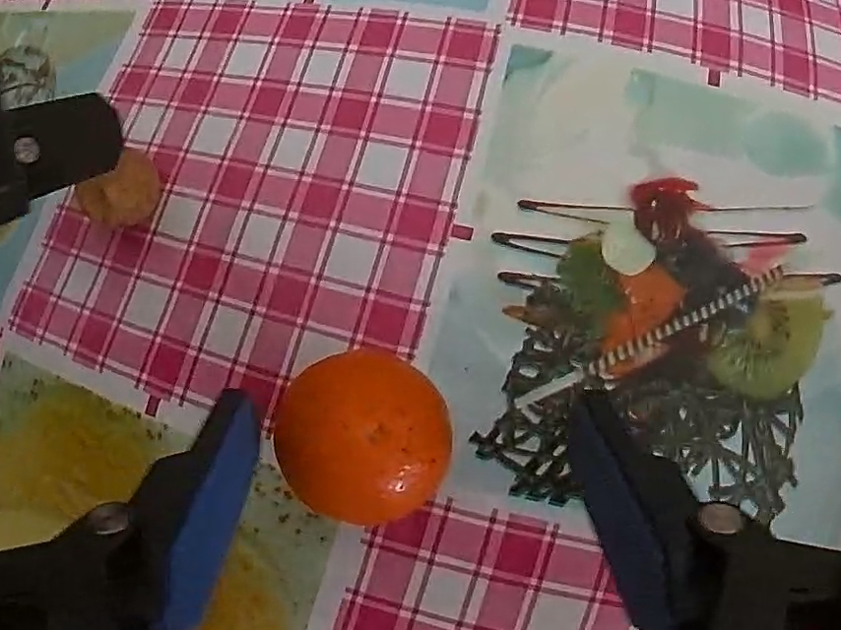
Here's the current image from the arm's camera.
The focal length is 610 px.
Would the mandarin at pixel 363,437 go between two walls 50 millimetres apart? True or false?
True

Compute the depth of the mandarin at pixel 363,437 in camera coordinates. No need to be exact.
108 millimetres

